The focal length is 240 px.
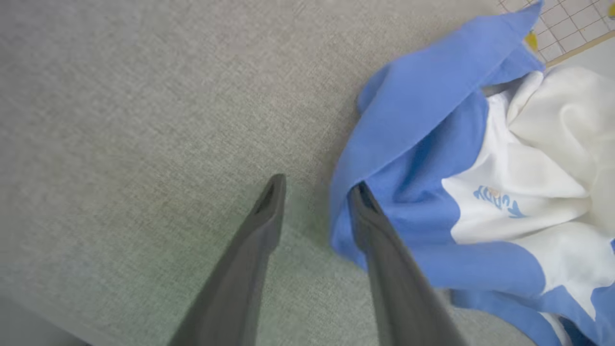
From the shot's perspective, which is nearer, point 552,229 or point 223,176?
point 223,176

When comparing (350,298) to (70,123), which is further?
(350,298)

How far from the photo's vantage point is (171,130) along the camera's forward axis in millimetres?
107

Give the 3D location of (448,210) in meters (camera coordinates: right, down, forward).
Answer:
(0.080, 0.027, 0.130)

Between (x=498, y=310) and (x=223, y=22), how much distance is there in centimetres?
24.7

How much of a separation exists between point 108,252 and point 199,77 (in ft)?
0.288

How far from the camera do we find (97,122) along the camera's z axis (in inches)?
3.85

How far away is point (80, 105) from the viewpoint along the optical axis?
9.6cm

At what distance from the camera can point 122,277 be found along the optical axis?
9.4 centimetres

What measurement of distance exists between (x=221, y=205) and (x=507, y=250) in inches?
5.78

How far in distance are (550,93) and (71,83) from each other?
0.314m

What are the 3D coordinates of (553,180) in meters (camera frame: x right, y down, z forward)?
(0.168, 0.013, 0.151)

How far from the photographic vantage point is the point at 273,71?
0.129 meters

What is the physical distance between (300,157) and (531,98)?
208mm

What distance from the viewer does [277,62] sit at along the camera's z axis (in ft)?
0.429

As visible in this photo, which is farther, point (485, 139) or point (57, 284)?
point (485, 139)

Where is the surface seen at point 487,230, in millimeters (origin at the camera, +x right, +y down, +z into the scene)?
(118, 44, 149)

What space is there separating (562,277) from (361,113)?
6.04 inches

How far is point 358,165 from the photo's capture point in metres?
0.103

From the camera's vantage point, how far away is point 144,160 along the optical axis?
0.334 ft

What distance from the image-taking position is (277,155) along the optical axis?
122 mm
